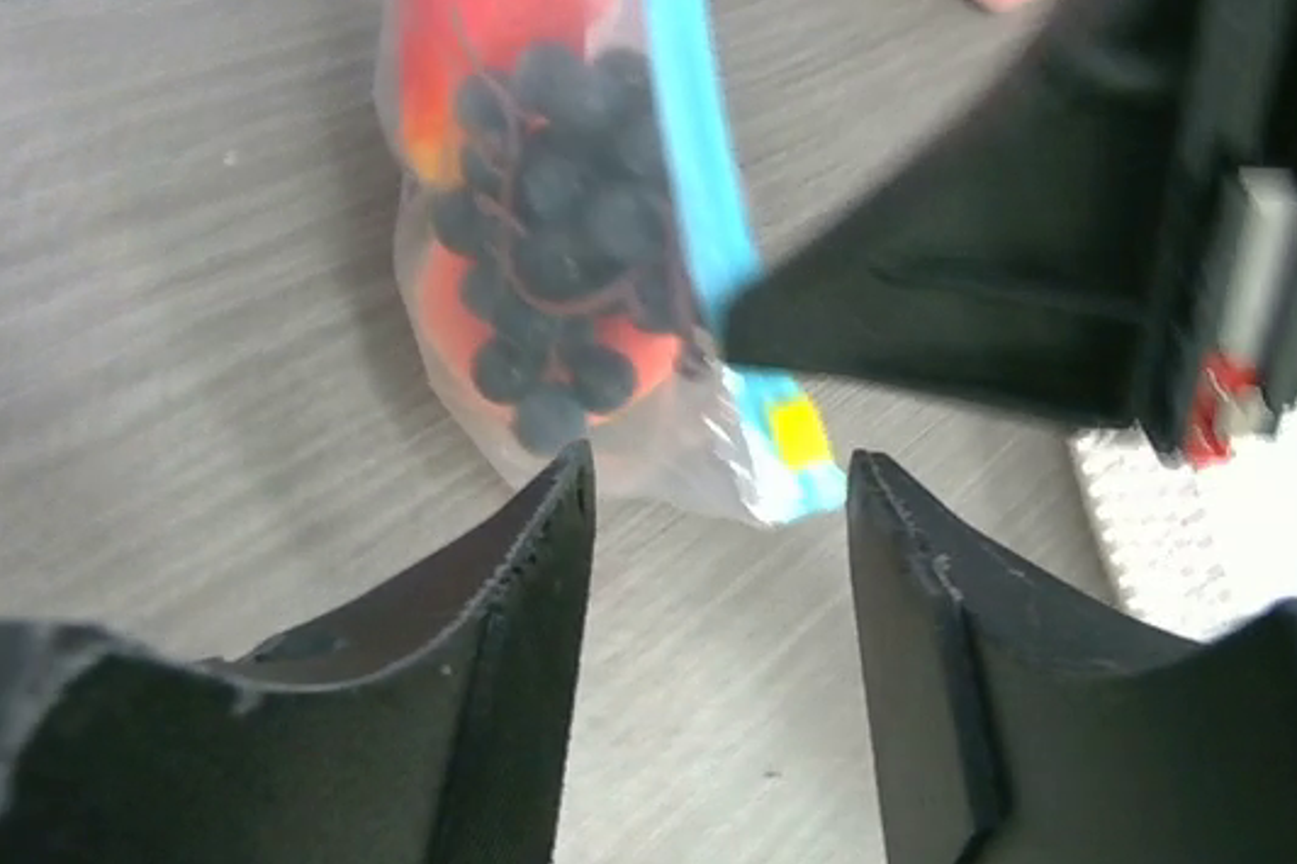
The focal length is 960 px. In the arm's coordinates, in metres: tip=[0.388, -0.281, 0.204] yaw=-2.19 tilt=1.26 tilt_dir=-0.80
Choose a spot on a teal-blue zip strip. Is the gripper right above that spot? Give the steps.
Teal-blue zip strip: pixel (714, 227)
Where the gripper would land: (444, 571)
Offset right in the picture ~ 0.008 m
Offset up in the picture ~ 0.051 m
Picture right, in the arm's axes = (cos(yaw), sin(yaw)) = (cos(-2.19), sin(-2.19)) = (-0.580, -0.814)
Picture up, in the arm's axes = (-sin(yaw), cos(yaw)) = (0.814, -0.580)
Move = offset right * picture right + offset up * picture up = 0.008 * (-0.580, -0.814) + 0.051 * (0.814, -0.580) = (0.037, -0.036) m
Target = tip + move = (0.388, -0.281) + (0.037, -0.036) = (0.425, -0.317) m
Length of the move = sqrt(0.037**2 + (-0.036)**2) = 0.052 m
Lined up (within 0.02 m)? 0.052 >= 0.02, so no
